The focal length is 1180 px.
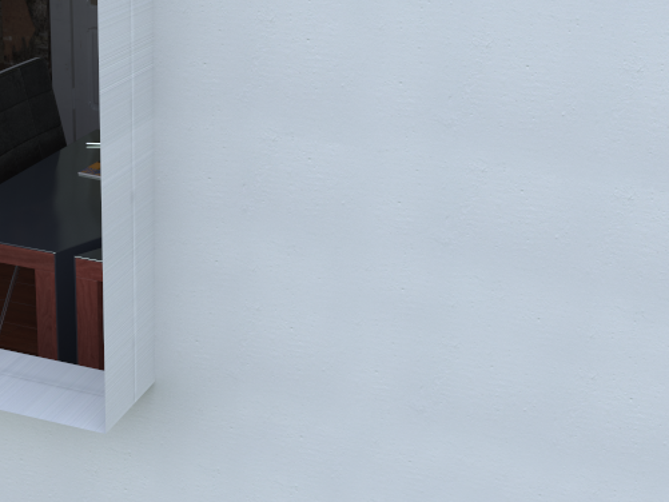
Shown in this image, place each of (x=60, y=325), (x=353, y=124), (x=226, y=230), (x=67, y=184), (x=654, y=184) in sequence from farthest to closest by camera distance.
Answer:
(x=67, y=184)
(x=60, y=325)
(x=226, y=230)
(x=353, y=124)
(x=654, y=184)

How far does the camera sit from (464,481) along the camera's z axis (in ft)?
7.63

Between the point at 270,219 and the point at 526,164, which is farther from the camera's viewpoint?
the point at 270,219

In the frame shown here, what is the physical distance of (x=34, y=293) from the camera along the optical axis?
14.2 ft

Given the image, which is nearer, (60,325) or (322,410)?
(322,410)

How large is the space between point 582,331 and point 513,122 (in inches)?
15.9

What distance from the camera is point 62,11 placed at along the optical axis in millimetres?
5469

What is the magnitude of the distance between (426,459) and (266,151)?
26.6 inches

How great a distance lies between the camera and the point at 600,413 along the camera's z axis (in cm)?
218

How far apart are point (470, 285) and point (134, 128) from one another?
0.68m

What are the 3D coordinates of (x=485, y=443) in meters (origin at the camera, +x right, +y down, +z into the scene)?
(0.29, 0.36, 2.28)

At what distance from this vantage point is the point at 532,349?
2174mm

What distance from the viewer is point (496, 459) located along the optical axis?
228 centimetres

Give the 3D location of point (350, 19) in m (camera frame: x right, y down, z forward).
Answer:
(0.03, -0.40, 2.04)

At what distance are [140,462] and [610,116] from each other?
1247 millimetres

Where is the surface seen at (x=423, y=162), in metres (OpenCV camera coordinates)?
(0.16, -0.16, 2.10)

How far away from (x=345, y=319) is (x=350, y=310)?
24mm

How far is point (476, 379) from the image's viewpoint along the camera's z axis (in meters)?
2.23

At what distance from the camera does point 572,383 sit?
2175 millimetres

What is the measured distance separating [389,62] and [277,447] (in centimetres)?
85

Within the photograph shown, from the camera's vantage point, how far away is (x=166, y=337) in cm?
242

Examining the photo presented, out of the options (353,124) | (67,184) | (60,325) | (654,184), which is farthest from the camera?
(67,184)

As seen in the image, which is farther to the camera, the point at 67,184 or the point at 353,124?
the point at 67,184
